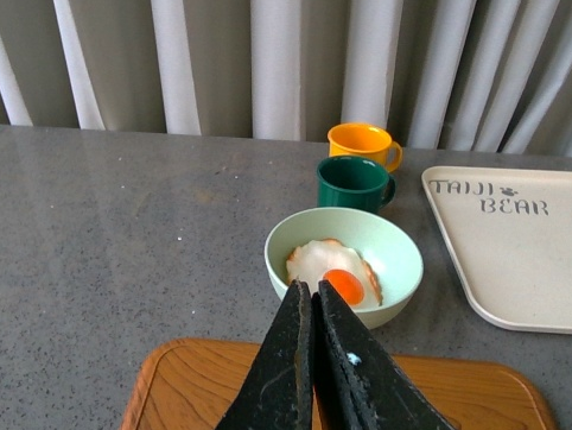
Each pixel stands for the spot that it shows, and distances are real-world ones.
Euclidean distance the spot at pixel [262, 37] to the spot at pixel [415, 90]: 227 mm
measured depth of the spot at pixel [464, 17]: 569 mm
which farther the spot at pixel [262, 37] or the spot at pixel [336, 156]: The spot at pixel [262, 37]
Euclidean the spot at pixel [336, 156]–the spot at pixel [464, 17]: 242 mm
depth reading for the spot at pixel [124, 207]: 543 mm
Euclidean the spot at pixel [124, 207]–the spot at pixel [305, 74]: 298 mm
